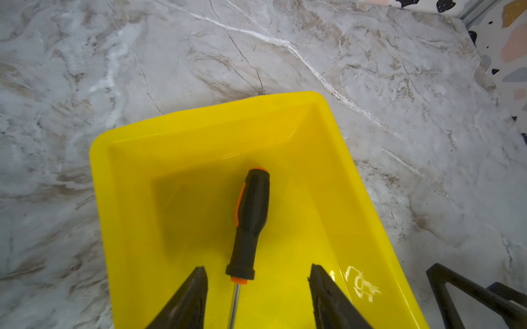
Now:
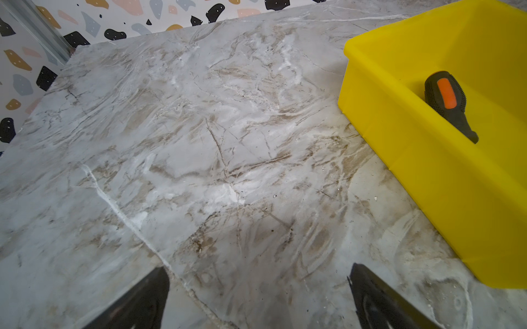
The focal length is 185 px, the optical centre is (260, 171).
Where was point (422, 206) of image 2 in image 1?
out of view
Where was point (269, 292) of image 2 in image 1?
out of view
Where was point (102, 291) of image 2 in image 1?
out of view
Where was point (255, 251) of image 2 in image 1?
out of view
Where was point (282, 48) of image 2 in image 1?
[112, 50]
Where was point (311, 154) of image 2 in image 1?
[80, 266]
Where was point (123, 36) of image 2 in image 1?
out of view
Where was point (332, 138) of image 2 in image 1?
hidden
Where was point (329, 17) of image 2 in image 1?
[205, 11]
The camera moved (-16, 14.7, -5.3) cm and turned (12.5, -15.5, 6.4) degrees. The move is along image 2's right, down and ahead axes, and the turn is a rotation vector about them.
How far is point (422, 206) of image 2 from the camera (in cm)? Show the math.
Same point in image 1: out of view, so can't triangulate
Depth by eye ≈ 17.6 cm
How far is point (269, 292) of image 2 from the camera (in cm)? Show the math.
Same point in image 1: out of view, so can't triangulate
Depth by eye ≈ 16.1 cm
